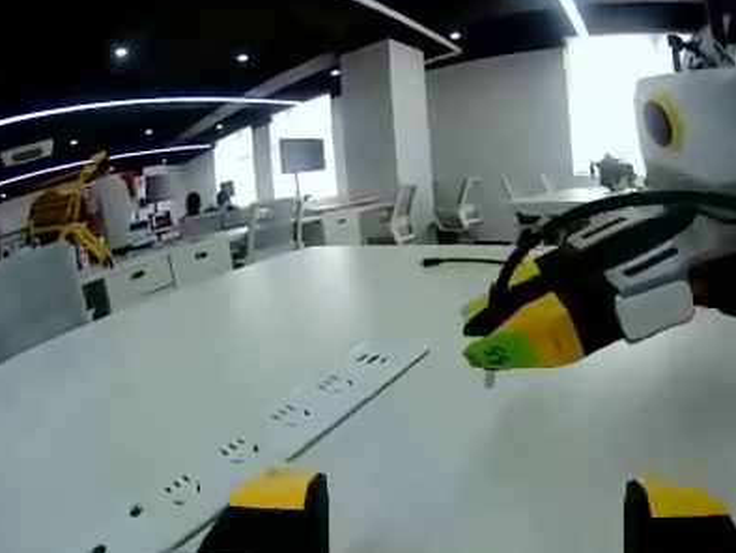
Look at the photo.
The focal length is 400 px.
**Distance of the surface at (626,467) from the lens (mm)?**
Approx. 135 mm

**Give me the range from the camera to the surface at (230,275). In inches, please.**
Approx. 31.2 in

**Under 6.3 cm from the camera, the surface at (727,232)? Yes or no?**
No

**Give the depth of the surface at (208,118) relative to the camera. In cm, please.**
Approx. 601.1 cm

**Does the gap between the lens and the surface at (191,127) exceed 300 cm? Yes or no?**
Yes

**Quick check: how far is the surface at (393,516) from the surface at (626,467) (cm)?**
Approx. 10.8 cm

